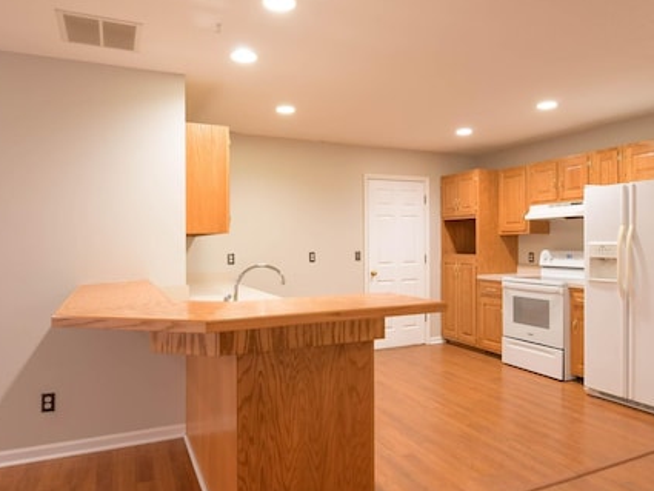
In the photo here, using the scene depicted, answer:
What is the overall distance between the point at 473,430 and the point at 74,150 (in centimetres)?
318

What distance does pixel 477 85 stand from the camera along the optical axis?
11.1 feet

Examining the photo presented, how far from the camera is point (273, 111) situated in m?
4.09

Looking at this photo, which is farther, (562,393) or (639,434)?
(562,393)

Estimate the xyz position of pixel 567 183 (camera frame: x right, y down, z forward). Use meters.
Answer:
(2.38, -0.61, 4.53)

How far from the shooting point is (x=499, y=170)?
5.60m

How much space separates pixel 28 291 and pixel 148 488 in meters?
1.37

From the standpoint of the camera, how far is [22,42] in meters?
2.71

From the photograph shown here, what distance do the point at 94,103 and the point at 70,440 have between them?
210cm

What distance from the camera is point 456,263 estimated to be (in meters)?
5.77

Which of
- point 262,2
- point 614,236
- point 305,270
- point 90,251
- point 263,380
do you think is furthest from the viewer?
point 305,270

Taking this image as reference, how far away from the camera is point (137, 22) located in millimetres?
2462

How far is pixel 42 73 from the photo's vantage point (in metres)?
2.92

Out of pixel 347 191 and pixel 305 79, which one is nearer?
pixel 305 79

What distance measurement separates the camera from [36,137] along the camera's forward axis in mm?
2910

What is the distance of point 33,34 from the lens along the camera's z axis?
8.56 feet

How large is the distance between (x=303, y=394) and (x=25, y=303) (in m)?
2.01

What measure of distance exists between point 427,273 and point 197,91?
3.58 meters

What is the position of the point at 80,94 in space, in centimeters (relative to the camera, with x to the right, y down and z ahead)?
(-153, -94, 299)

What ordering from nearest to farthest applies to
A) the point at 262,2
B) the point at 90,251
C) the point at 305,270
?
the point at 262,2 < the point at 90,251 < the point at 305,270

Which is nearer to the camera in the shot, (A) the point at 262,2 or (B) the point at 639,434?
(A) the point at 262,2

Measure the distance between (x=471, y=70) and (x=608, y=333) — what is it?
2398 millimetres

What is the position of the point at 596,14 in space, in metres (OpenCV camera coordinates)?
(1.37, -1.17, 2.32)
